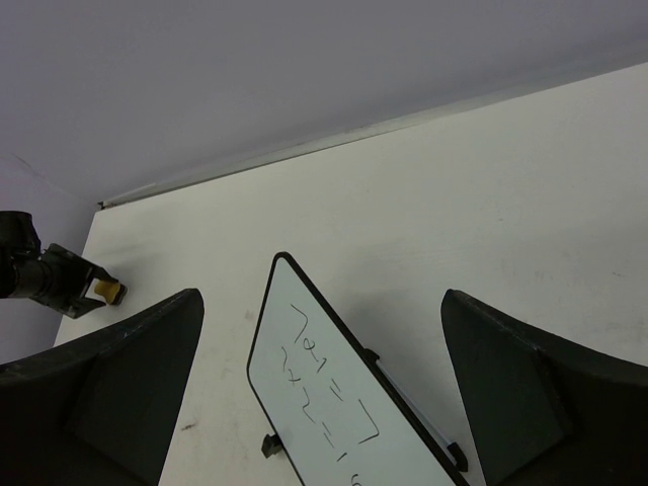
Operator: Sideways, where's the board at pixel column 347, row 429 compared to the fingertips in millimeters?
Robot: right by 25 mm
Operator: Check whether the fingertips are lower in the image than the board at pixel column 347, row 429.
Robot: no
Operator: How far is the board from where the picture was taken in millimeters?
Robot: 331 mm
